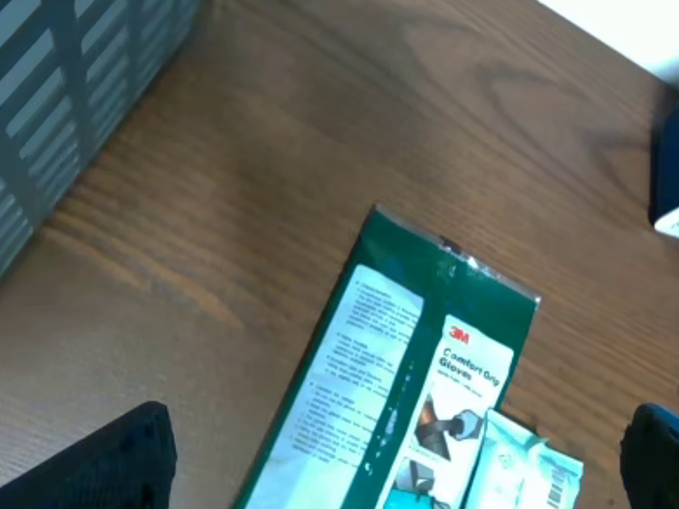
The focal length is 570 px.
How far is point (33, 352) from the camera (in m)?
0.303
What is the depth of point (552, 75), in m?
0.481
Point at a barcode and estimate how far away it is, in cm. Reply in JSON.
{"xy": [557, 471], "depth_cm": 38.0}
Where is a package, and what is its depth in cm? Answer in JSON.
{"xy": [364, 462], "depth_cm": 33.6}
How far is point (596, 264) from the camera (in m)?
0.451
